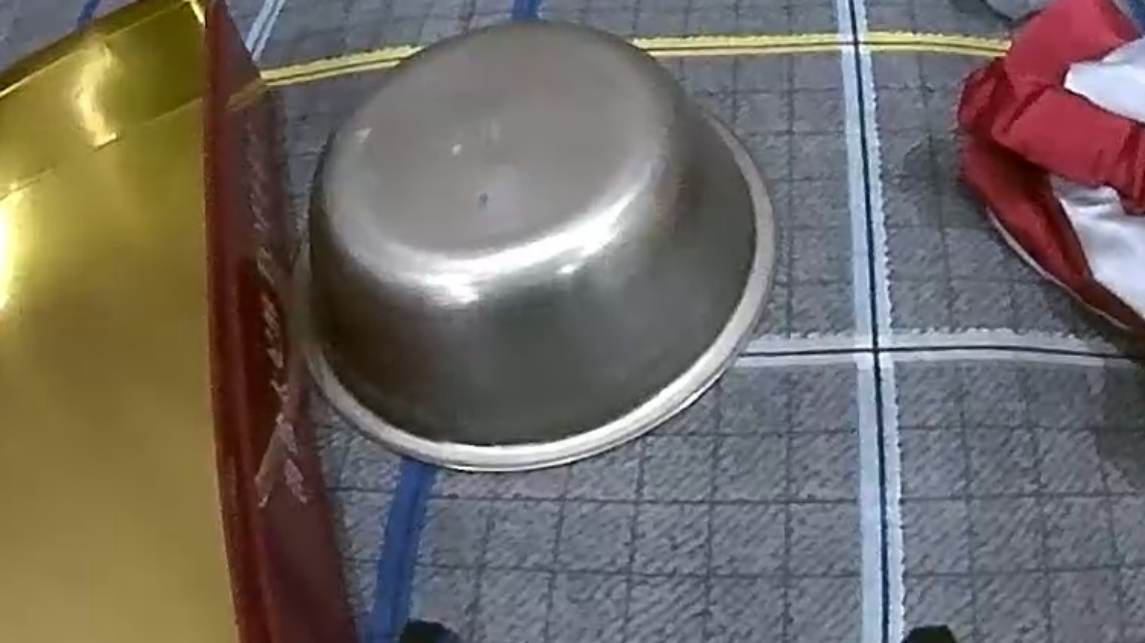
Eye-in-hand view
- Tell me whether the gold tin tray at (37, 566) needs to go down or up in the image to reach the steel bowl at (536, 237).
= up
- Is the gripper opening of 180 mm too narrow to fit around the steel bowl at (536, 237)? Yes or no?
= no
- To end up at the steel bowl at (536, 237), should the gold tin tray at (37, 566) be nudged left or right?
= right
